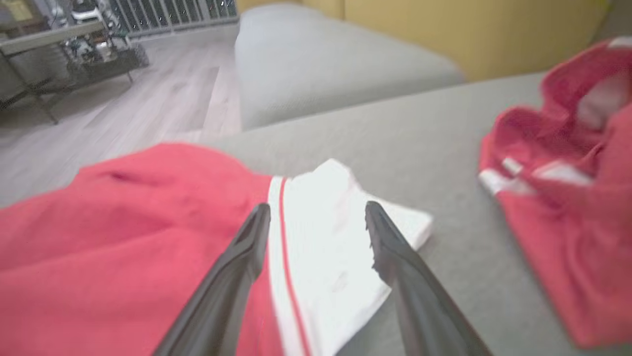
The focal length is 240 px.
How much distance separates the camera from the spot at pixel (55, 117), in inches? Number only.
61.6
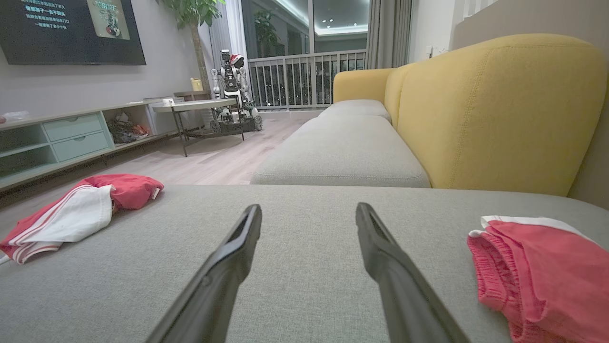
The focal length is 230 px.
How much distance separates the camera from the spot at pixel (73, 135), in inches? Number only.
70.2
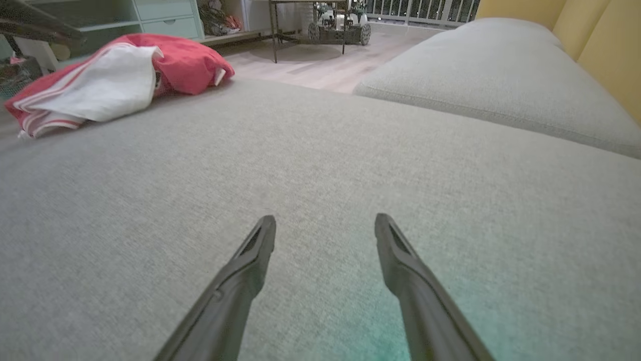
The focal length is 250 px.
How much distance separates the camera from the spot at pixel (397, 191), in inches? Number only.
6.9
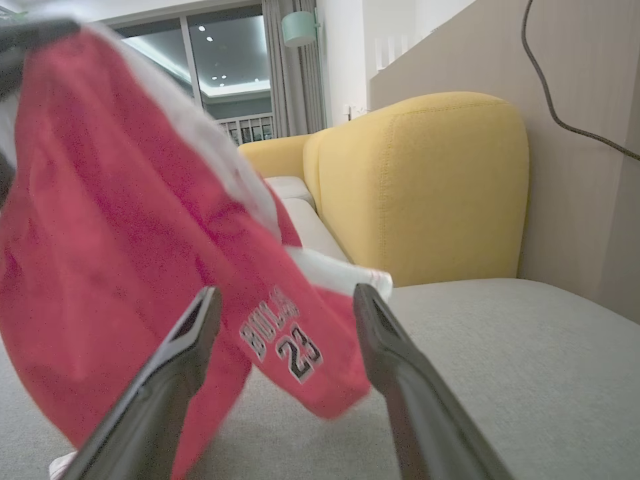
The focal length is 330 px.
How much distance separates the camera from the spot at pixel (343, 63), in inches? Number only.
99.5
